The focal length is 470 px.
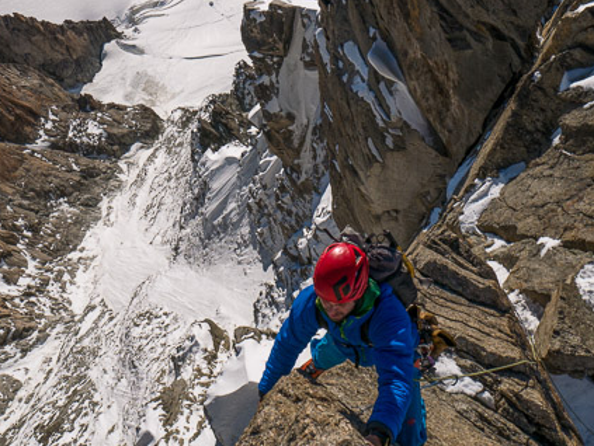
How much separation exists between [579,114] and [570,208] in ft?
6.20

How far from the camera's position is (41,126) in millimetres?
44047

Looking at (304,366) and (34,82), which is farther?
(34,82)

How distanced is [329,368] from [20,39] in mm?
65529

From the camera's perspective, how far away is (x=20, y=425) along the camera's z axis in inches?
766

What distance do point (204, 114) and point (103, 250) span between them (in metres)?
13.7

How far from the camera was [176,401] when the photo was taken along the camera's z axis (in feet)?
46.4

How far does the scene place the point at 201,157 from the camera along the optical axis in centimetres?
3523

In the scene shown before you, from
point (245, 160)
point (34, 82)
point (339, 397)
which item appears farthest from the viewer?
point (34, 82)

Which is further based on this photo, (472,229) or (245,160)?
(245,160)

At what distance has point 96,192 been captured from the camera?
4091cm

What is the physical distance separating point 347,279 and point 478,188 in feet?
24.1

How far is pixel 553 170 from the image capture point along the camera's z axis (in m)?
8.78

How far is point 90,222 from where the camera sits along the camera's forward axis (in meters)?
37.8

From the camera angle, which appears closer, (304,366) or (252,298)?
(304,366)

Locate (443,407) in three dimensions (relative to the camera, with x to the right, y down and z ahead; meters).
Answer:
(1.45, 1.89, 5.50)

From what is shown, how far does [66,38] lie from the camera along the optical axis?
57.9 meters

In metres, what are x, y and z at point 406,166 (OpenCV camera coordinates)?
(3.12, -1.77, 14.82)

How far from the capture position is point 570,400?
21.8 feet

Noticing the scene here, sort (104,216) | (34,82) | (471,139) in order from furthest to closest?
(34,82), (104,216), (471,139)

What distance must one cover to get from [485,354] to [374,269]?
7.59 ft

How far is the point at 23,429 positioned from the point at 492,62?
2134 cm

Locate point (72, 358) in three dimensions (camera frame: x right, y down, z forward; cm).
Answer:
(-1166, 698, 2349)
